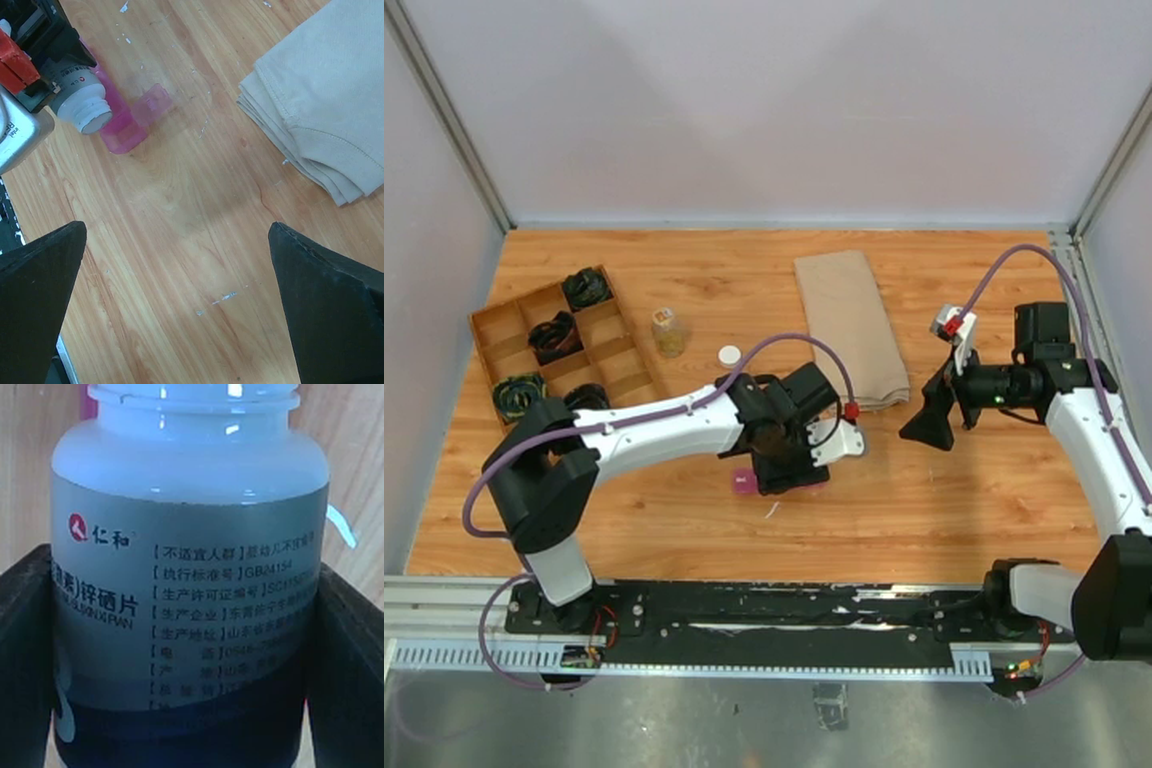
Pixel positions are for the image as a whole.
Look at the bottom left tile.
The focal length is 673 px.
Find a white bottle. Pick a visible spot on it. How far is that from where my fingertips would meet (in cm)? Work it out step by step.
Where the fingertips would meet: at (183, 564), depth: about 14.9 cm
White bottle: at (189, 527), depth: about 10.2 cm
Forward = object depth - fingertip depth = 10.2 - 14.9 = -4.7 cm
Right of the fingertips: about 0.1 cm
Down from the fingertips: about -1.2 cm
Total distance = sqrt(forward^2 + right^2 + down^2) = sqrt((-4.7)^2 + 0.1^2 + (-1.2)^2) = 4.9 cm
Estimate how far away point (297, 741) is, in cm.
12.8
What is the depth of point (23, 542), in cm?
20.7
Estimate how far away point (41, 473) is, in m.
0.193
